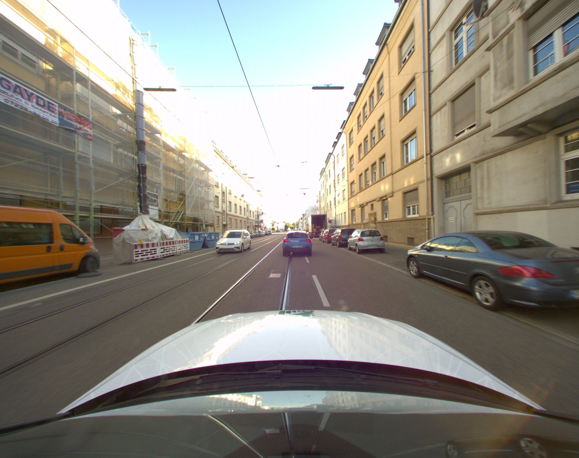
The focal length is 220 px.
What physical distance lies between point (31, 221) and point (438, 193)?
53.3 feet

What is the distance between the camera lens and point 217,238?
75.8 ft

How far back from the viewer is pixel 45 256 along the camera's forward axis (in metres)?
6.86

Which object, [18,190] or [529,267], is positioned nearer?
[529,267]

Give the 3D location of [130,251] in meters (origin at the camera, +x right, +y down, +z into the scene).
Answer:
(-7.91, 1.13, 10.52)

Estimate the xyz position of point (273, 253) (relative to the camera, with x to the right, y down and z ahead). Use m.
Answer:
(-1.33, 1.66, 14.43)

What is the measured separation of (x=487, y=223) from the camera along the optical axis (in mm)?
8431

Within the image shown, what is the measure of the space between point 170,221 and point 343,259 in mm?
15299

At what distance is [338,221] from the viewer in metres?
37.0

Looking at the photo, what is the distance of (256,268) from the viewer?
848 cm

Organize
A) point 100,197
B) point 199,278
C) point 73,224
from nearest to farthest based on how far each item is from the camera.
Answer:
point 199,278, point 73,224, point 100,197

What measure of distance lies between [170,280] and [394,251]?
450 inches

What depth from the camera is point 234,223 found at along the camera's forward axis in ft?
148

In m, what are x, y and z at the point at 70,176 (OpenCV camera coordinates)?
(-12.12, -2.75, 11.74)

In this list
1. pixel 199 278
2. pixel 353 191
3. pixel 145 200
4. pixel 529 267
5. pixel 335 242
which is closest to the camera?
pixel 529 267

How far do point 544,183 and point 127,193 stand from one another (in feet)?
72.9

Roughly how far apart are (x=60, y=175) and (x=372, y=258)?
15575 mm

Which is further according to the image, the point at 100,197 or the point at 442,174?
the point at 100,197

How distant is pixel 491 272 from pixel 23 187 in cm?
1734

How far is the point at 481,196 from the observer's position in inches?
342

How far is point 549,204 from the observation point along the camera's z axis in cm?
630

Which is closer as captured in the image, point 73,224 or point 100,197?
point 73,224

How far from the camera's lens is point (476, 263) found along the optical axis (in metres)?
4.38
